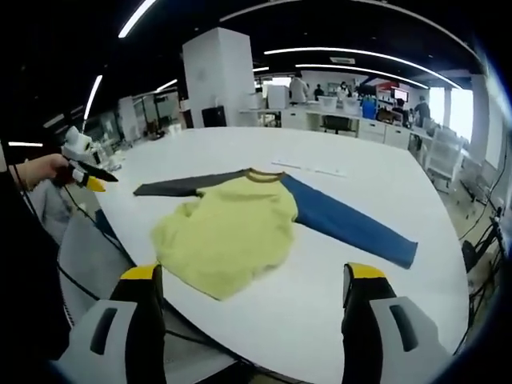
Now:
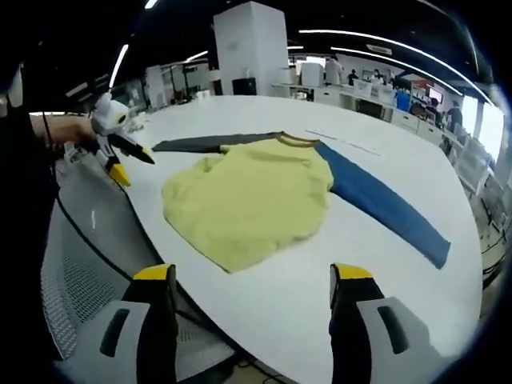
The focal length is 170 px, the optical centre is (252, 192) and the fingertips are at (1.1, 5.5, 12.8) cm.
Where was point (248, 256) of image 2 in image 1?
[233, 285]
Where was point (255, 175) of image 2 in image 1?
[230, 216]
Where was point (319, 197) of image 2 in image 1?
[285, 228]
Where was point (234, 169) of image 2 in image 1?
[211, 211]
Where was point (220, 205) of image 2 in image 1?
[203, 246]
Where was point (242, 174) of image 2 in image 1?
[219, 216]
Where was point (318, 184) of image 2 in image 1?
[284, 217]
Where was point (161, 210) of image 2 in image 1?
[154, 255]
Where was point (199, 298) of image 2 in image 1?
[198, 322]
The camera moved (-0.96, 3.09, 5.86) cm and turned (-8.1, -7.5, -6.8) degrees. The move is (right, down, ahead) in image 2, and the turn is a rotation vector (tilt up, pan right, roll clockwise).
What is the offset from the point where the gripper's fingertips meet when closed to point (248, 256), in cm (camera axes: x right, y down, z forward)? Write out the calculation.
Same point in image 1: (233, 285)
Lens distortion: too large to triangulate
Estimated depth ≈ 21.7 cm
Right of the camera ≈ -0.5 cm
Down from the camera ≈ 8.5 cm
From the fingertips = (right, down, depth) − fingertips = (-0.5, 8.5, 21.7) − (1.1, 5.5, 12.8) = (-1.6, 3.0, 8.9) cm
Between the fingers? no
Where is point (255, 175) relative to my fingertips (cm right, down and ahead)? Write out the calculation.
Same point in image 1: (230, 216)
Lens distortion: small
With the camera's turn undone = (230, 216) rotated by (8.1, 7.5, 6.8) degrees = (251, 190)
Shift in y = 190 − 175 = 15 px
Pixels from centre = 190 − 192 = -2 px
Depth = (focal length × move down − pixels from centre × move ahead) / shift = (170 × 3.09 − (-2) × 5.86) / 15 = (525.3 − (-11.72)) / 15 = 537.02 / 15 = 35.8 cm
Right of the camera = (x − centre x) × depth / focal length = (255 − 252) × 35.8 / 170 = 0.6 cm
Down from the camera = (y − centre y) × depth / focal length = (175 − 192) × 35.8 / 170 = -3.6 cm
From the fingertips = (right, down, depth) − fingertips = (0.6, -3.6, 35.8) − (1.1, 5.5, 12.8) = (-0.5, -9.1, 23.0) cm
Between the fingers? no
